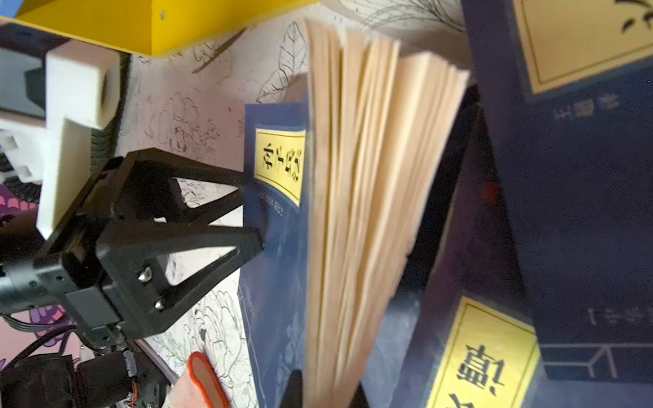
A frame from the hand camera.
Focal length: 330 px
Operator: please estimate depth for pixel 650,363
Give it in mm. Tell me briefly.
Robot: Pixel 650,363 is at a depth of 101 mm.
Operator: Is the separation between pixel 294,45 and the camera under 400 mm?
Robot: yes
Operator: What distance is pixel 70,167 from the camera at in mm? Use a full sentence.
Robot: The distance between the camera and pixel 70,167 comes out to 165 mm.
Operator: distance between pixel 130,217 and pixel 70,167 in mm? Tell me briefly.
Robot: distance from pixel 130,217 to pixel 70,167 is roughly 41 mm
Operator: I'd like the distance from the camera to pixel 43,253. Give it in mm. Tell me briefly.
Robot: The distance from the camera to pixel 43,253 is 154 mm.
